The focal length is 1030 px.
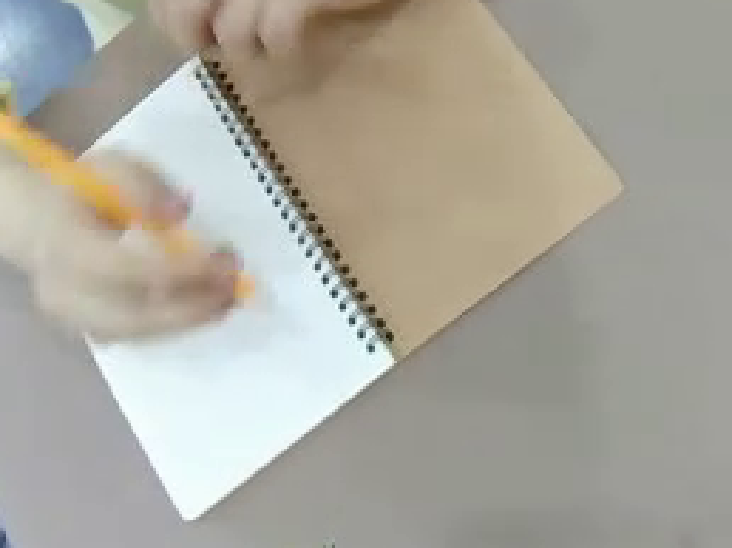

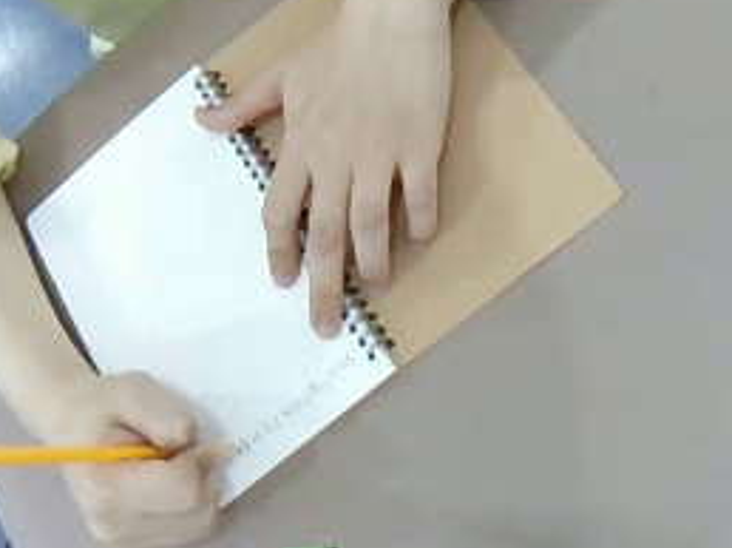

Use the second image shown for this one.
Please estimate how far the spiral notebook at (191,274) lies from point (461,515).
0.192 m.

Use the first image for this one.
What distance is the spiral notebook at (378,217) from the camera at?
0.515 m.

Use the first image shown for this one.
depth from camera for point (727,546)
0.432 m.

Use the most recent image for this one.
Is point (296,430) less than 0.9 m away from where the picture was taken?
Yes.

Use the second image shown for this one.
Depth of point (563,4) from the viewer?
0.502 m.

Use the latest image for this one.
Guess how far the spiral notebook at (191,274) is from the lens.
0.550 m.

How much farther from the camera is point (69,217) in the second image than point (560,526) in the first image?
0.126 m.

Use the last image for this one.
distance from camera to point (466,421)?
0.487 m.

